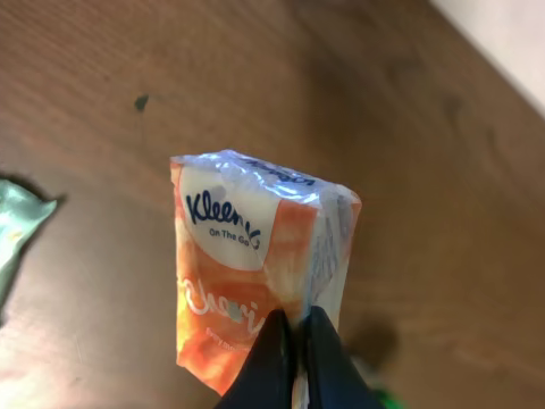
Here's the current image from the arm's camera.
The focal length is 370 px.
Point (135, 99) has a depth from the camera of 33.4 cm.
Of point (132, 49) and point (206, 368), the one nearer the lens is point (206, 368).
Between point (426, 273) and point (219, 39), the one more in the foreground is point (219, 39).
The segment joining point (135, 99) and point (426, 273) has a length of 38.6 cm.
Seen from the camera, point (528, 174) lies at a depth of 49.0 cm.
From where the picture was taken, point (237, 169) is about 10.2 cm away.
Point (132, 49) and point (237, 169) are 28.3 cm apart.
The 3D distance between point (206, 368) and point (219, 39) comes to 31.1 cm.
